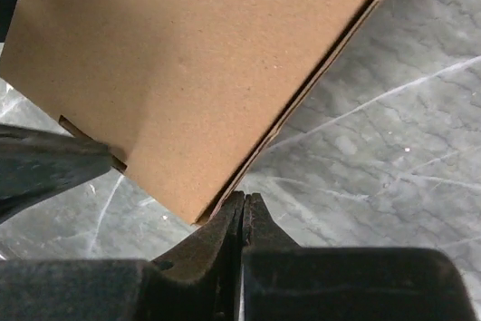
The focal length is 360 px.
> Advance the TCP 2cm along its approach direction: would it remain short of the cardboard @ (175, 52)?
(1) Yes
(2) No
2
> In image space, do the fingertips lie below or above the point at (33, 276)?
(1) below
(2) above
2
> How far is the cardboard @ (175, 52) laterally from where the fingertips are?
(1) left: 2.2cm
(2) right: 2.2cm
1
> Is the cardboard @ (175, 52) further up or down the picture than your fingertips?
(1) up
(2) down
1
